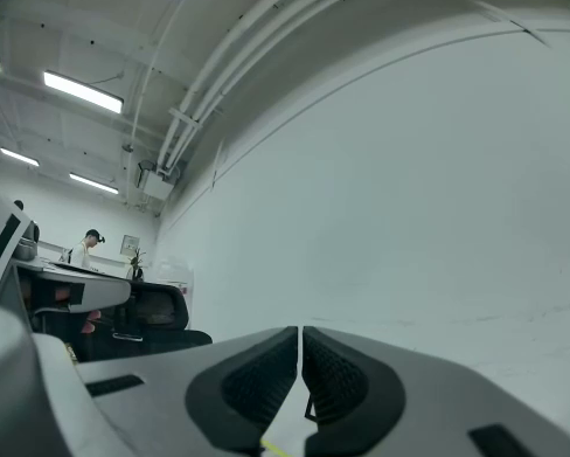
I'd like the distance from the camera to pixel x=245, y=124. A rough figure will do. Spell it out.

one hundred seventy-three centimetres

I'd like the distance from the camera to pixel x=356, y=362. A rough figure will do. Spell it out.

six centimetres

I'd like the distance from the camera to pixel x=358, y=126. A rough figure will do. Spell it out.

sixty-five centimetres

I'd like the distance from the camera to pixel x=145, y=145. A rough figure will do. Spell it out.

two hundred eighty-six centimetres

